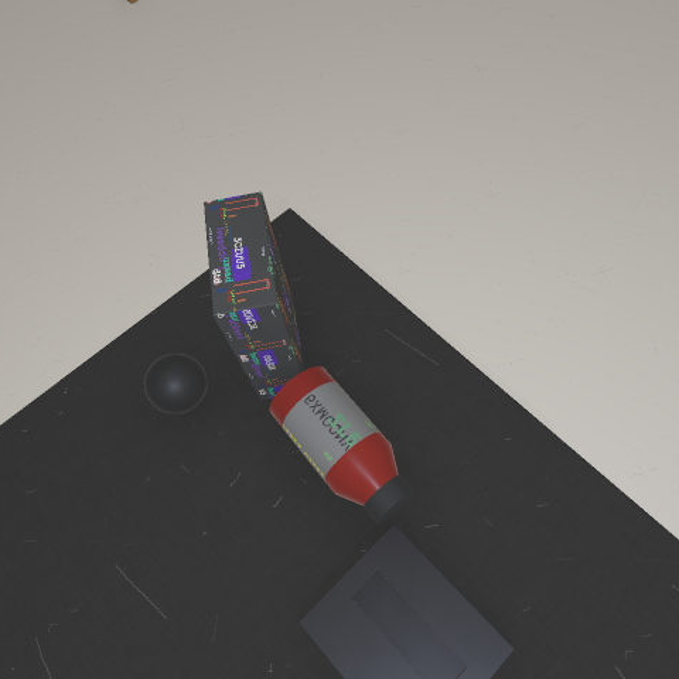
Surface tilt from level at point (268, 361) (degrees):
90°
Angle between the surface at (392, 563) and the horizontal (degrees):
0°
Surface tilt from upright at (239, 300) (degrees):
89°
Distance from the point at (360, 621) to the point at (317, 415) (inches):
4.8 in
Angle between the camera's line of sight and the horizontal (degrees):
63°
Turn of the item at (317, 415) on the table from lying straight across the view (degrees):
51°
